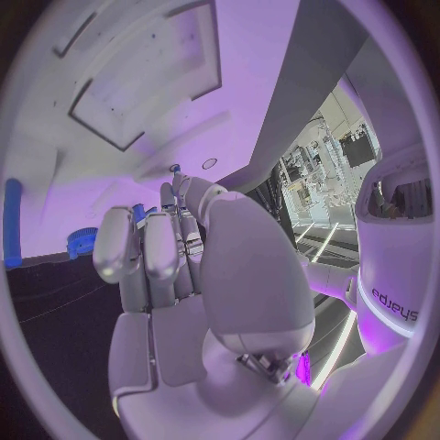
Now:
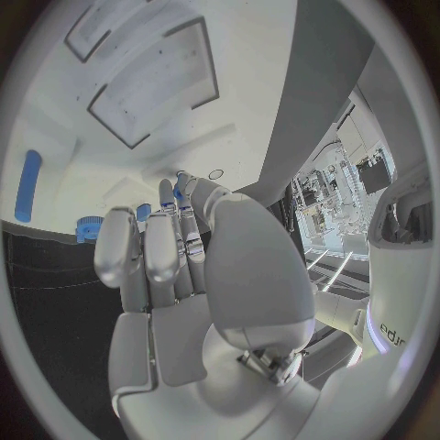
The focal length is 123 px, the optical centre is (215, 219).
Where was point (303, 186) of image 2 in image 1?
[287, 163]
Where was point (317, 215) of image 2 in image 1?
[302, 190]
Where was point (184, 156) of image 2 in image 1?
[178, 149]
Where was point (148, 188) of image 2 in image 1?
[140, 188]
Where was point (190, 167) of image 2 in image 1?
[184, 160]
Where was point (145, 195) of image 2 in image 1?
[137, 196]
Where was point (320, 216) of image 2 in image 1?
[305, 191]
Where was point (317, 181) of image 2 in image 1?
[301, 156]
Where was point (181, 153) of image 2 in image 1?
[174, 147]
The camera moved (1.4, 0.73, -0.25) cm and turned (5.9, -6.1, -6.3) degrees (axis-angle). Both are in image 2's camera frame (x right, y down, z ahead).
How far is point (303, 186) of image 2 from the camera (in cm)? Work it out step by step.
Match in image 1: (287, 163)
Lens distortion: too large to triangulate
Depth ≈ 262.8 cm
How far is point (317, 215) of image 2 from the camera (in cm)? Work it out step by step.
Match in image 1: (302, 190)
Lens distortion: too large to triangulate
Depth ≈ 229.9 cm
